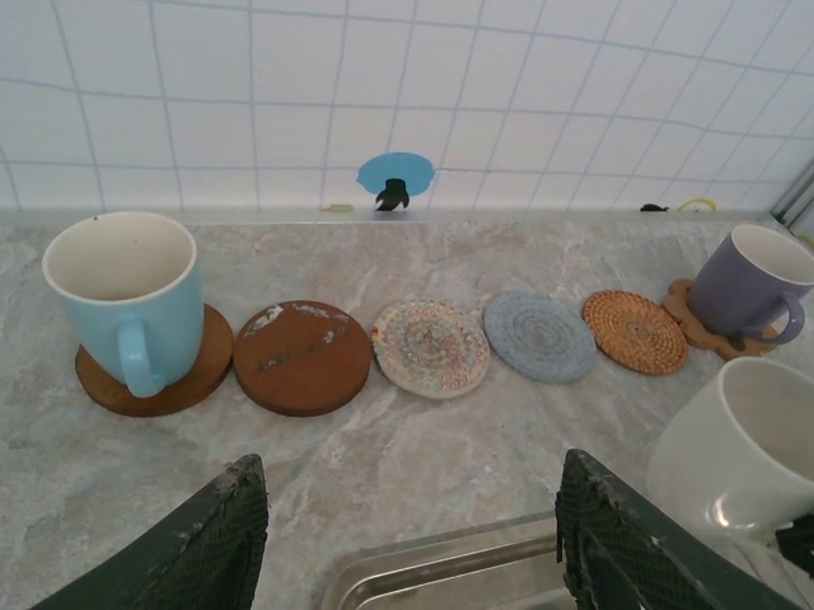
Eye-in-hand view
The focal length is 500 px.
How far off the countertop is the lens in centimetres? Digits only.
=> 33.4
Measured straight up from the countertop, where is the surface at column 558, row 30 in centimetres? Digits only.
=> 19.8
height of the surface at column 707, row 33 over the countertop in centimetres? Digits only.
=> 21.3
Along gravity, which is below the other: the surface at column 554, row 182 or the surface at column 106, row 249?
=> surface at column 554, row 182
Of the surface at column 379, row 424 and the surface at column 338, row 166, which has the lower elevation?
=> surface at column 379, row 424
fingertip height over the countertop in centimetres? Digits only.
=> 24.4
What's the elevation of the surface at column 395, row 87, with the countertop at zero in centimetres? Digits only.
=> 12.9
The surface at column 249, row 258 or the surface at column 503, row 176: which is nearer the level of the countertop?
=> surface at column 249, row 258
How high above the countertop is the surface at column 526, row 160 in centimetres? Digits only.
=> 5.2
